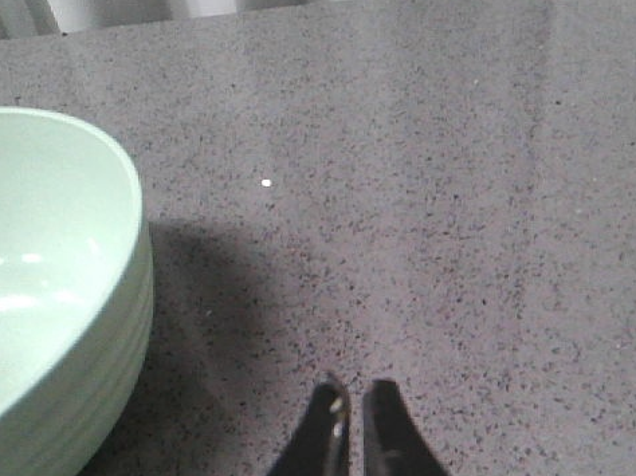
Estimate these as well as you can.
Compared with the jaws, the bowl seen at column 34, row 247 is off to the left.
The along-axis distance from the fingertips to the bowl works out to 19.7 centimeters.
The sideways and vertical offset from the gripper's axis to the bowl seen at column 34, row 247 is 14.6 centimeters to the left and 3.8 centimeters down.
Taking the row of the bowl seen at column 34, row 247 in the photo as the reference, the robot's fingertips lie below it.
